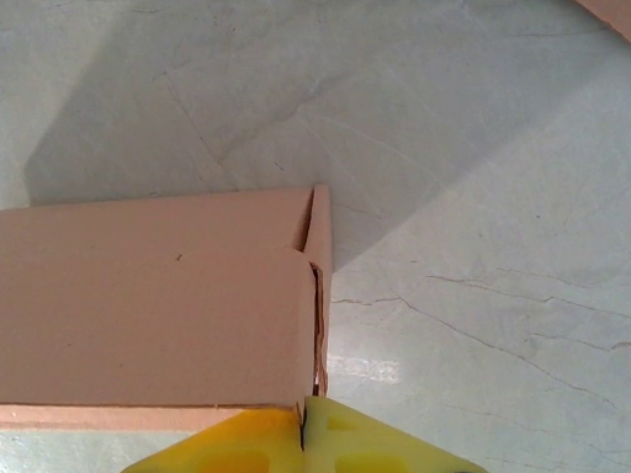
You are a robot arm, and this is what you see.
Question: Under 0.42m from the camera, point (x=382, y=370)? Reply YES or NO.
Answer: YES

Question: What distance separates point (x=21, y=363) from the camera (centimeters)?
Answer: 8.4cm

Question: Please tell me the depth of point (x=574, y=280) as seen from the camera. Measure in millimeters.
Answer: 202mm

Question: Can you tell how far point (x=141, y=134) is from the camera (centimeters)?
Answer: 20.3cm

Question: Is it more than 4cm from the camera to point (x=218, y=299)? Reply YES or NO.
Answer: YES

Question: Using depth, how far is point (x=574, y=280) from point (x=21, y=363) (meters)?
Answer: 0.198m

